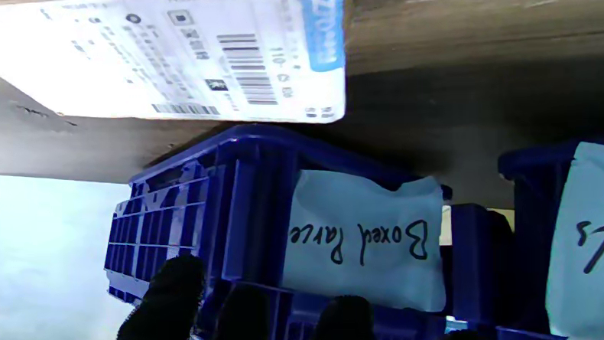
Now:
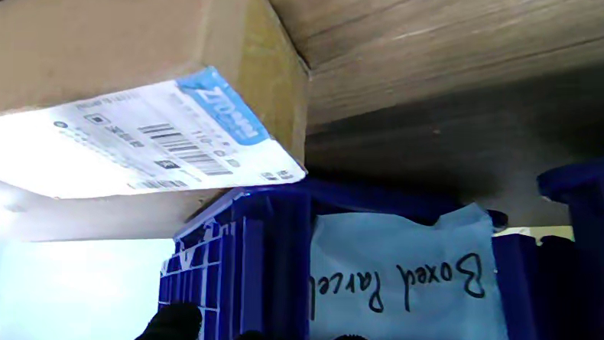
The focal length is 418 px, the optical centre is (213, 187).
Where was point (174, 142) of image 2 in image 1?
[245, 57]
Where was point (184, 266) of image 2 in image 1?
[152, 207]
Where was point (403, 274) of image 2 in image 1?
[362, 232]
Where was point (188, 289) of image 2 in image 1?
[155, 230]
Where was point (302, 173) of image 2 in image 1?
[341, 113]
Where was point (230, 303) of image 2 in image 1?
[211, 242]
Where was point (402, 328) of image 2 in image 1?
[357, 280]
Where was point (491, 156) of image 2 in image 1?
[465, 132]
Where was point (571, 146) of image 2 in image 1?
[534, 132]
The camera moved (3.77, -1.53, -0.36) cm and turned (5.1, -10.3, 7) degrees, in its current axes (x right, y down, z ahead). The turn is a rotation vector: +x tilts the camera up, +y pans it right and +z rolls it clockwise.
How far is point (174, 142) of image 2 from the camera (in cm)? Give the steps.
In image 1: (245, 57)
Lens distortion: small
With the camera's turn undone = (245, 57) rotated by (-5.1, 10.3, -7) degrees = (306, 86)
Parallax in x = 306 − 174 = 132 px
Pixels from centre = 306 − 213 = 93 px
Depth = (focal length × move right − pixels from centre × move ahead) / parallax = (418 × 3.77 − 93 × (-0.36)) / 132 = (1575.86 − (-33.48)) / 132 = 1609.34 / 132 = 12.2 cm
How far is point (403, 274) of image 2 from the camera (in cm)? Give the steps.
In image 1: (362, 232)
Lens distortion: small
With the camera's turn undone = (362, 232) rotated by (-5.1, 10.3, -7) degrees = (463, 250)
Parallax in x = 463 − 403 = 60 px
Pixels from centre = 463 − 213 = 250 px
Depth = (focal length × move right − pixels from centre × move ahead) / parallax = (418 × 3.77 − 250 × (-0.36)) / 60 = (1575.86 − (-90)) / 60 = 1665.86 / 60 = 27.8 cm
